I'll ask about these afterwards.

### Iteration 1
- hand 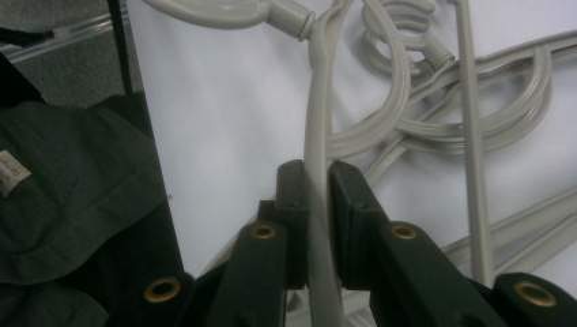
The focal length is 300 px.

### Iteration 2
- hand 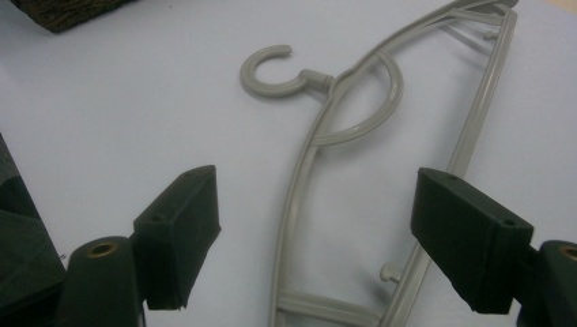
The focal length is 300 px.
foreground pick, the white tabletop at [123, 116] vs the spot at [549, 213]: the spot at [549, 213]
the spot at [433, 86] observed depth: 25.3 centimetres
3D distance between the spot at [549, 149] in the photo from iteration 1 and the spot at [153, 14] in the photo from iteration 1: 32.7 centimetres
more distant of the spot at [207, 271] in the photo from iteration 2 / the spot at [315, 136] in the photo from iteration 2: the spot at [315, 136] in the photo from iteration 2
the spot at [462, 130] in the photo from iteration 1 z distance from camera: 19.2 centimetres
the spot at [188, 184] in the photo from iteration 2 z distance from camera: 8.4 centimetres
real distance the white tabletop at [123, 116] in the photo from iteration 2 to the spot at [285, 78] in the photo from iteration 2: 13.5 centimetres
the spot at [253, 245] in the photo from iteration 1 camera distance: 6.5 centimetres
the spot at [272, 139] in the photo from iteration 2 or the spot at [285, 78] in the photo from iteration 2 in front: the spot at [272, 139] in the photo from iteration 2
